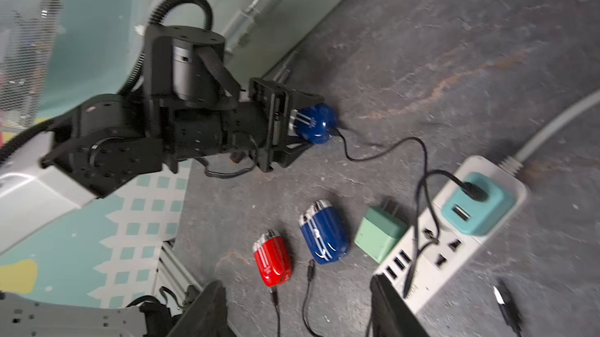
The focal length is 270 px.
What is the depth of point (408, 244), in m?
0.27
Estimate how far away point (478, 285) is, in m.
0.25
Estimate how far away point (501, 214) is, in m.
0.21
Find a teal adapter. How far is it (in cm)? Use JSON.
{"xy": [470, 216], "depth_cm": 20.1}
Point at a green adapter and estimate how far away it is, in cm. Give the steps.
Position in the image: (381, 231)
Endpoints: (363, 251), (391, 214)
Span in pixels = √((391 − 363)² + (251 − 214)²) = 46 px
True span ≈ 5.0 cm
Distance = focal length × true span / span in pixels = 270 × 5.0 / 46 = 29.3 cm
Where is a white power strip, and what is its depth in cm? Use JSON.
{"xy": [446, 256], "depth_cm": 24.6}
